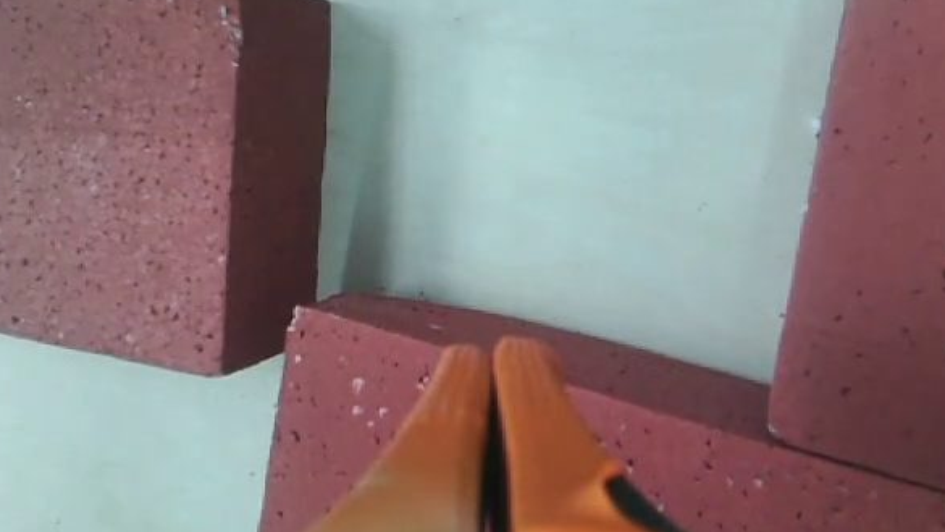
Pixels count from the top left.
How much should the hand move in the plane normal to the approach direction to point right at the brick at (155, 96)? A rough figure will do. -> 10 cm left, 2 cm up
What is the forward (approach-axis) distance from the jaw tips to the brick at (155, 96)? A rough figure will do. -> 13 cm
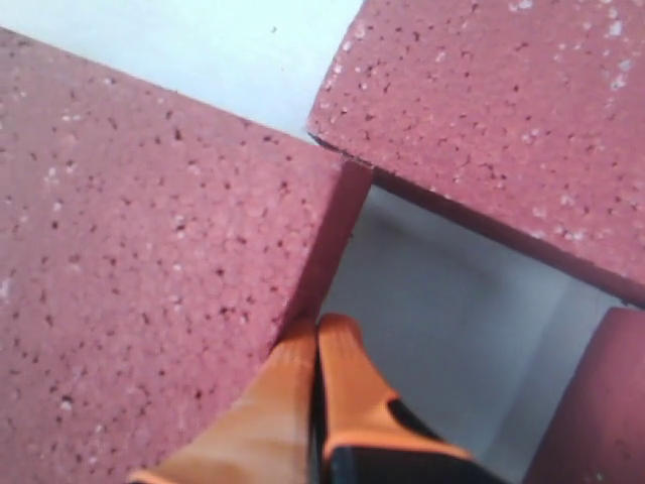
How much should the hand move in the plane normal to the approach direction to point right at the brick at (171, 227)? A rough figure will do. -> 3 cm left, 3 cm up
